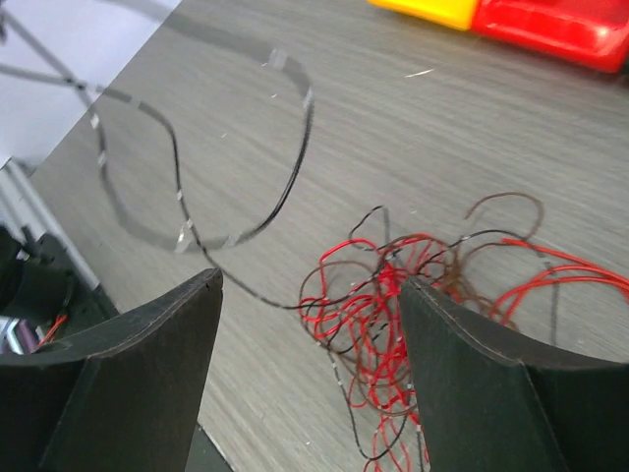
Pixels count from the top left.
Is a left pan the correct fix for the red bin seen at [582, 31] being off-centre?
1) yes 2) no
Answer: 2
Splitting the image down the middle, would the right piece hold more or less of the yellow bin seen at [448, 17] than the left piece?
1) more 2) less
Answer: 1
